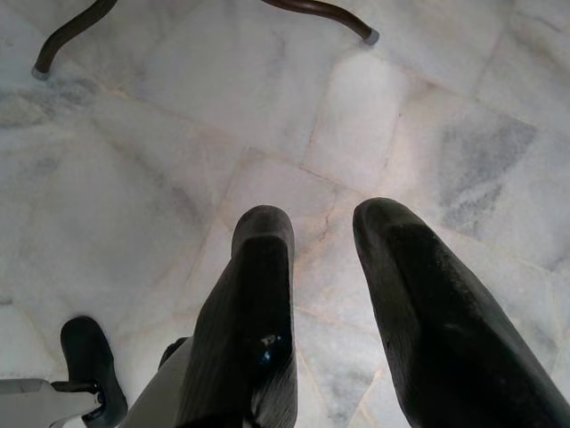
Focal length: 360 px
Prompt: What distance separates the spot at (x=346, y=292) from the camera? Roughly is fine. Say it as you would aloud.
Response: Six hundred fifty-nine millimetres

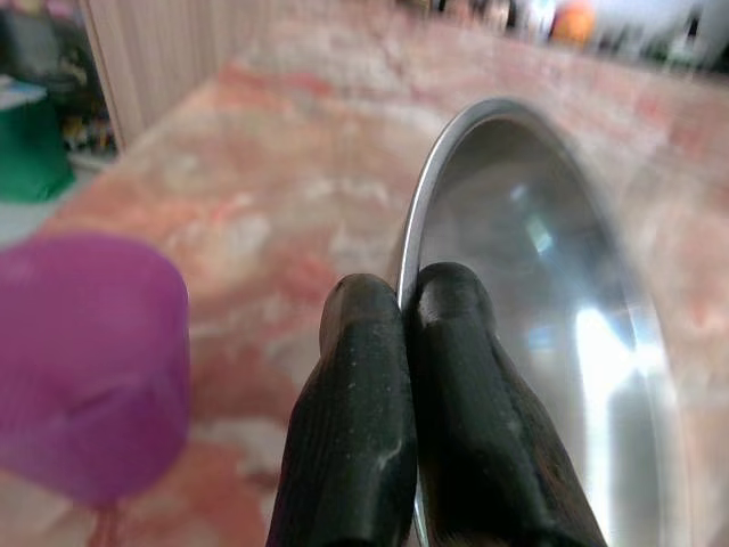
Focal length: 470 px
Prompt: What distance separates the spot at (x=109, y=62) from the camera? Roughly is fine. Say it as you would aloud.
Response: Nine hundred ninety-six millimetres

